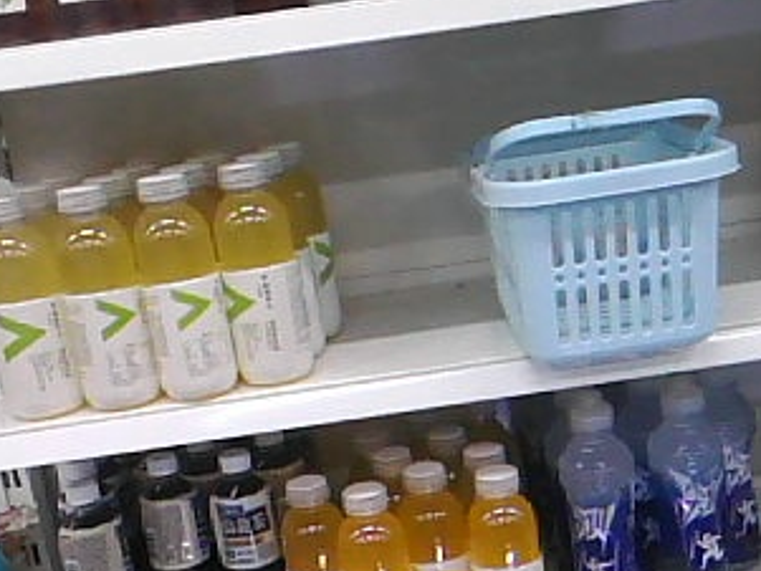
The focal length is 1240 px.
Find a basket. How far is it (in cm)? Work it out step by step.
Location: (600, 200)
Endpoints: (596, 111), (631, 354)
Span in the image = sqrt((631 - 596)^2 + (354 - 111)^2) = 246 px
True span: about 19.1 cm
Distance = focal length * true span / span in the image = 1240 * 19.1 / 246 = 96.3 cm
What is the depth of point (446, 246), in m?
1.368
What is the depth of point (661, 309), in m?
0.989
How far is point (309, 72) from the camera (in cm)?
130.0
